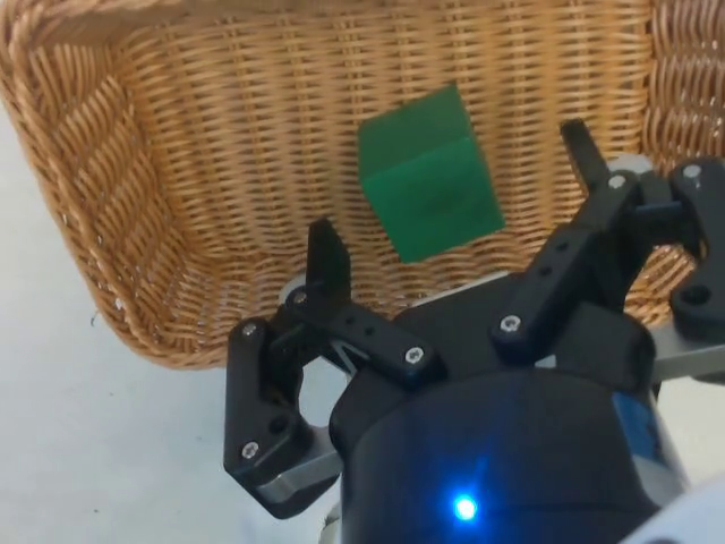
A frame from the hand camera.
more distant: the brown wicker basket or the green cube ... brown wicker basket
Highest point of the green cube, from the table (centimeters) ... 6.3
